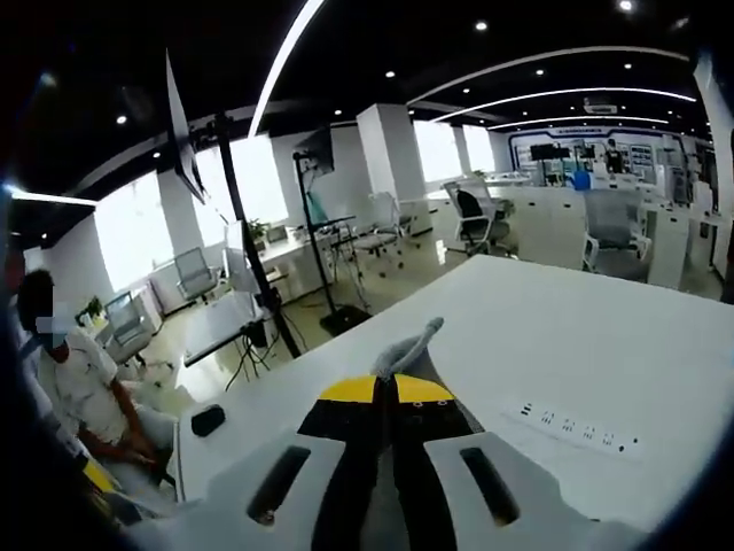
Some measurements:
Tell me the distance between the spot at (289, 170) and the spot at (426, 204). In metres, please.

They're about 2.605 metres apart.

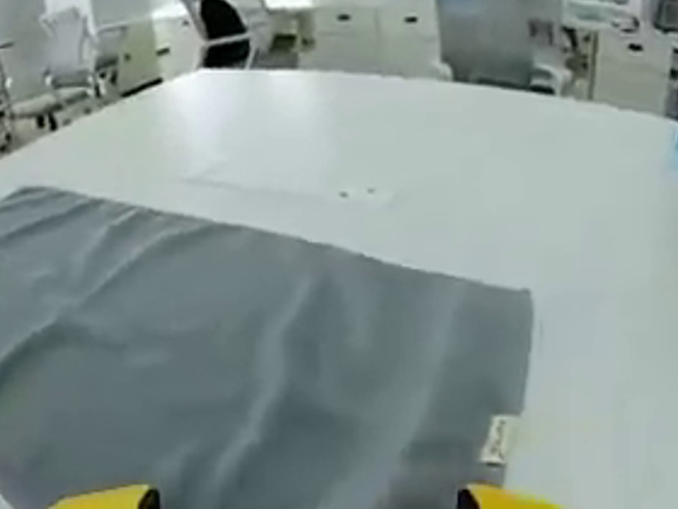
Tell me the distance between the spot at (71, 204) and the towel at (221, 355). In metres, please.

They're about 0.375 metres apart.

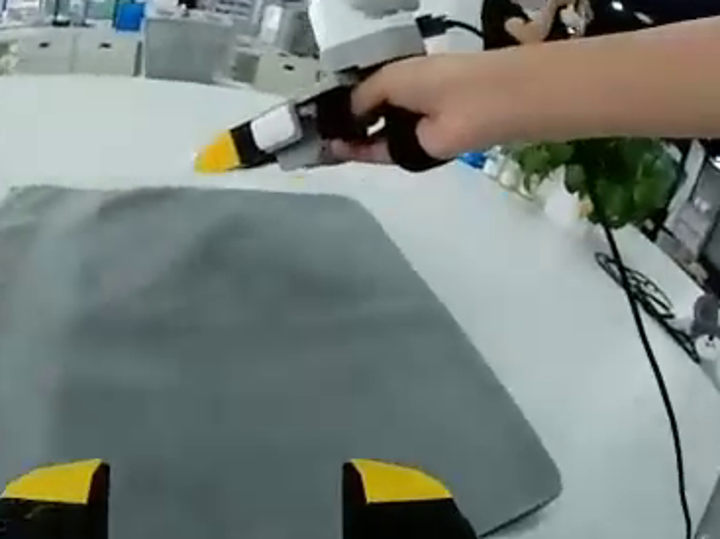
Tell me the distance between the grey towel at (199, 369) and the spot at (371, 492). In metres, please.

They're about 0.141 metres apart.

